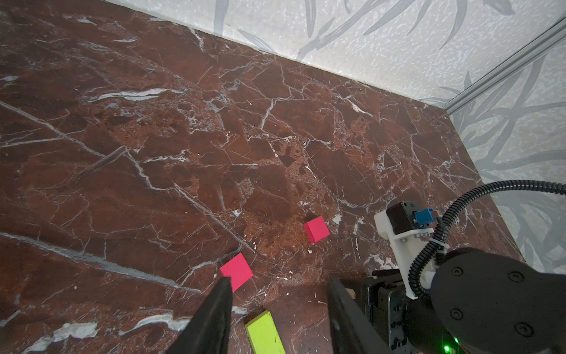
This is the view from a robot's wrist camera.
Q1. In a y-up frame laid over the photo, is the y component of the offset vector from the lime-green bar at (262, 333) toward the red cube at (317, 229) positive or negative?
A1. positive

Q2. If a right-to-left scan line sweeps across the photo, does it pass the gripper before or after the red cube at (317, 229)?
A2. after

